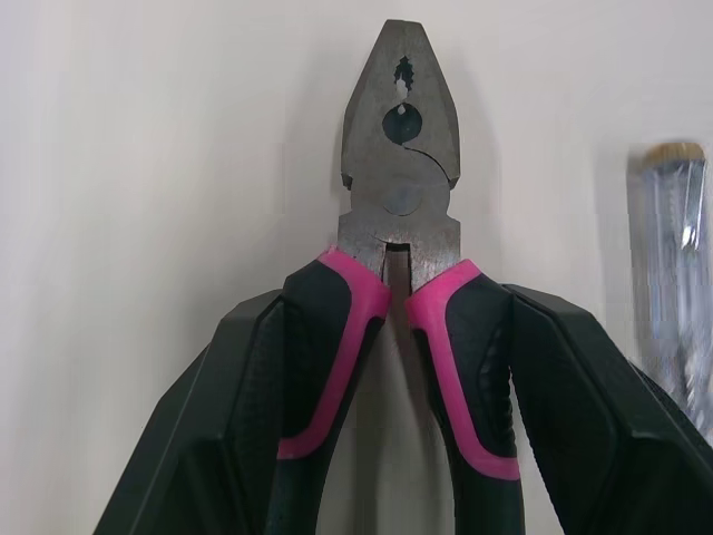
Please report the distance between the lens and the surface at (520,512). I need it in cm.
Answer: Approx. 7.6 cm.
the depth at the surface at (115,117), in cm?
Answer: Approx. 11.1 cm.
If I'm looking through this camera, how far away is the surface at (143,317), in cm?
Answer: Approx. 10.2 cm.
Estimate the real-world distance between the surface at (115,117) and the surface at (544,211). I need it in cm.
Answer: Approx. 11.0 cm.
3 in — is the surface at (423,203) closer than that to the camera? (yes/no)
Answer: No.
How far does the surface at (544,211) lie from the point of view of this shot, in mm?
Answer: Approx. 106 mm.
